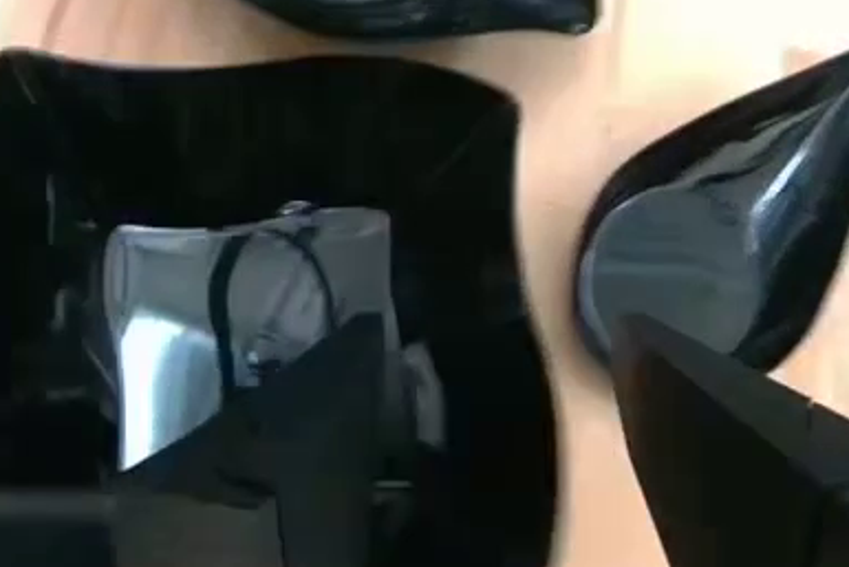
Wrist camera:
If the teardrop plate at (722, 232) were nudged toward the picture's centre line, which way would it travel, right or left?
left
Suppose the arm on whichever side of the frame is closer handles the teardrop plate at (722, 232). Is that the left-side arm?
no
